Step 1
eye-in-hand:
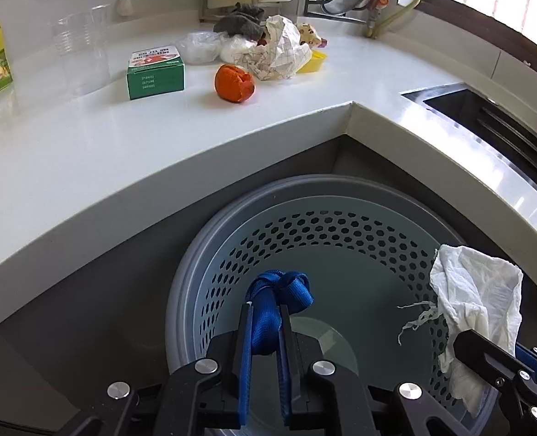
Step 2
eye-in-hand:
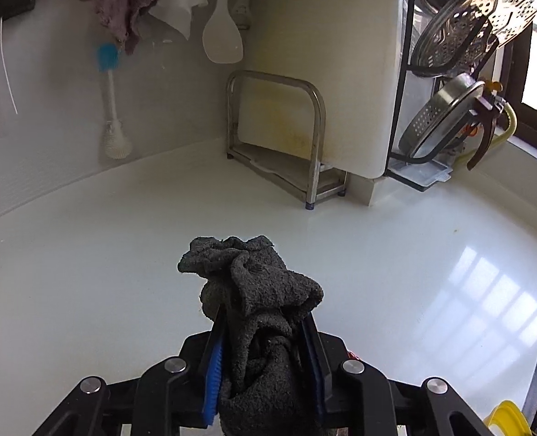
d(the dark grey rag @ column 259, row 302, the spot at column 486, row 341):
28.2 cm
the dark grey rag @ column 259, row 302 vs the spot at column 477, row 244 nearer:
the dark grey rag @ column 259, row 302
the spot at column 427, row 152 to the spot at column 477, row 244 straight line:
16.5 cm
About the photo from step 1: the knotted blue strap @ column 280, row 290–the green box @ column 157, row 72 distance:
20.3 cm
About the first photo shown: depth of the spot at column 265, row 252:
28.1 cm
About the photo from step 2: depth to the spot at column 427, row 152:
33.4 cm
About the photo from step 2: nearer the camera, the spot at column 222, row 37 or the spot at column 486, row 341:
the spot at column 486, row 341
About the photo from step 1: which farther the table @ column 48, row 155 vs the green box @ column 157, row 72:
the green box
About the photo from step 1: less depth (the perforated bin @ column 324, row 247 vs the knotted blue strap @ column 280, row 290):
the knotted blue strap
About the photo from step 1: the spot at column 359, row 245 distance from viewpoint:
30.2 cm
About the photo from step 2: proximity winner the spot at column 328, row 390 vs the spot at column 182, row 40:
the spot at column 328, row 390
